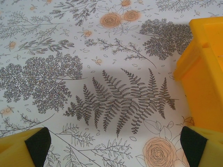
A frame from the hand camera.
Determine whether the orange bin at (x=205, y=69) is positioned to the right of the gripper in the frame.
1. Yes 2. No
1.
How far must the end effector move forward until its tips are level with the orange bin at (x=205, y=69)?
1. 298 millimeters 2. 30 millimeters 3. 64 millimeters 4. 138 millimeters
3.
